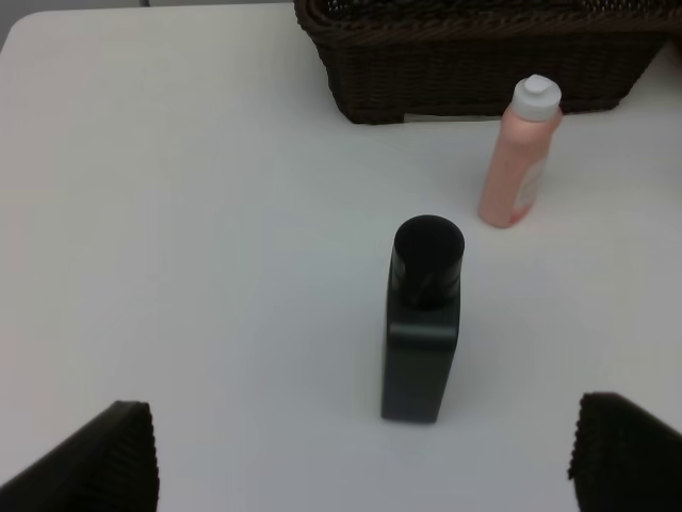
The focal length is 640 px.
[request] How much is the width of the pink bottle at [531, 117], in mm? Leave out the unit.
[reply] 32
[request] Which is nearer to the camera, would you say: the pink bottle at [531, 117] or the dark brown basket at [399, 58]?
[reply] pink bottle
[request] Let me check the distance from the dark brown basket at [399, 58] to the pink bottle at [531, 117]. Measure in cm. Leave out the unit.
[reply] 12.9
